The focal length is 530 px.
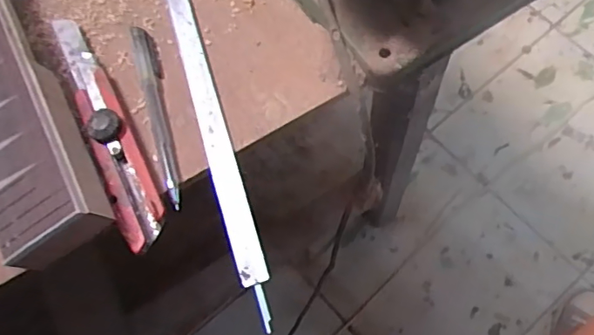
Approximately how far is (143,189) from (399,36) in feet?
0.65

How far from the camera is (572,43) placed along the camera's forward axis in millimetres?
1189

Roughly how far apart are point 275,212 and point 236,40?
77.1 cm

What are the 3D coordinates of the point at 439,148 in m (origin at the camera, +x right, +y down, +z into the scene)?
(0.302, -0.040, 1.118)

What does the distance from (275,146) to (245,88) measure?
27.16 inches

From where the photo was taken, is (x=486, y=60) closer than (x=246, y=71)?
No

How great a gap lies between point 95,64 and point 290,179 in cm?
77.5

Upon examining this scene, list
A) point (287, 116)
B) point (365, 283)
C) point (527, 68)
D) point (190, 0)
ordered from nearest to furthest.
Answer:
point (287, 116), point (190, 0), point (365, 283), point (527, 68)

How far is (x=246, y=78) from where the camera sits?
37.7 centimetres

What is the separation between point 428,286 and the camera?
1018 mm

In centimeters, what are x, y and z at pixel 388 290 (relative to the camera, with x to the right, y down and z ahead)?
(17.5, 23.7, 101.4)

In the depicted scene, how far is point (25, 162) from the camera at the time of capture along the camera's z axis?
304 mm

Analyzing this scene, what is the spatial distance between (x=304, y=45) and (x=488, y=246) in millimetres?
793

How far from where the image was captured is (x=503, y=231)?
1044 millimetres

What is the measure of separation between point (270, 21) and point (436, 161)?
78.7cm

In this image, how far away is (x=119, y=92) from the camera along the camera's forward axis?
0.37 metres

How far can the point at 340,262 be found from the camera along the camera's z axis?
1030 mm

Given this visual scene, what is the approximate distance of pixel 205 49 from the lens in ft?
1.27

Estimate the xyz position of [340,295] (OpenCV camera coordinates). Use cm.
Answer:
(8.2, 24.3, 100.2)

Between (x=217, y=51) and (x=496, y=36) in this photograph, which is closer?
(x=217, y=51)

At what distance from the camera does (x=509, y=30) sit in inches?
47.31

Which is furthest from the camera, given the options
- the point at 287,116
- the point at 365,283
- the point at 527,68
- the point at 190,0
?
the point at 527,68

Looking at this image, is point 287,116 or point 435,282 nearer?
point 287,116
